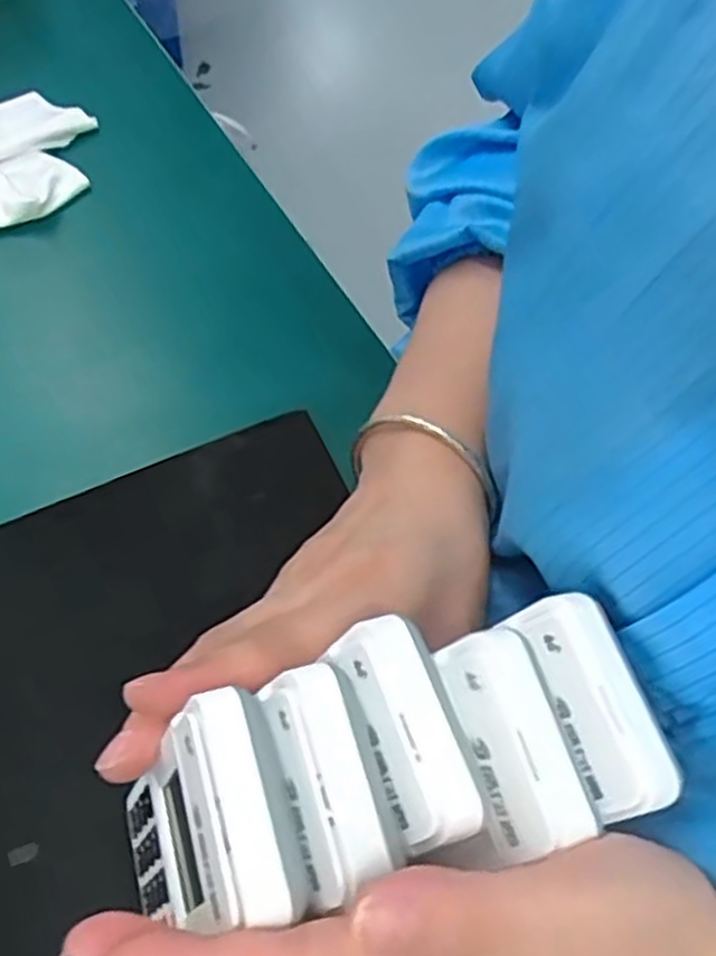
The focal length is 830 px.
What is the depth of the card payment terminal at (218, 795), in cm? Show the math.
Opposite edges: (218, 689), (218, 934)
Physical size ≈ 7.1 cm
Size in pixels = 934 - 689 = 245 px
Depth = focal length · physical size / size in pixels = 830 · 7.1 / 245 = 24.1 cm
